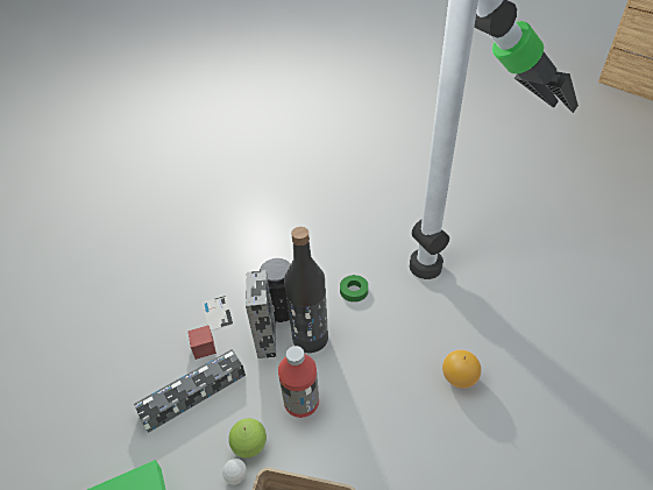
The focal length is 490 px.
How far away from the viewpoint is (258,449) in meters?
0.83

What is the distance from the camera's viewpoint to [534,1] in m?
2.45

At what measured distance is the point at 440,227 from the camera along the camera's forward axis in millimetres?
1056

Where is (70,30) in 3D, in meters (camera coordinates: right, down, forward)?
(-1.237, -1.034, 2.385)

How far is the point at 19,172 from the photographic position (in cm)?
152.1

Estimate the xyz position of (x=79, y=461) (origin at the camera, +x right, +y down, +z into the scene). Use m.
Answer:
(-0.434, 0.382, 0.862)

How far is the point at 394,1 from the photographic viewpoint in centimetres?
252.3

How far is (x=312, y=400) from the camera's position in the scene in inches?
34.76

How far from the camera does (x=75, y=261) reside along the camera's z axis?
1229 millimetres

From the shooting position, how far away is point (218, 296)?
3.702ft

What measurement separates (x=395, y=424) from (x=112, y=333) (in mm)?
628

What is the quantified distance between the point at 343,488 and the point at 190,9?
2498mm

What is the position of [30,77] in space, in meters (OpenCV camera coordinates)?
(-1.209, -0.685, 2.019)

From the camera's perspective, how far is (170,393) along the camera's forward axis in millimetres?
908

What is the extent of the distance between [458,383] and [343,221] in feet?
1.78
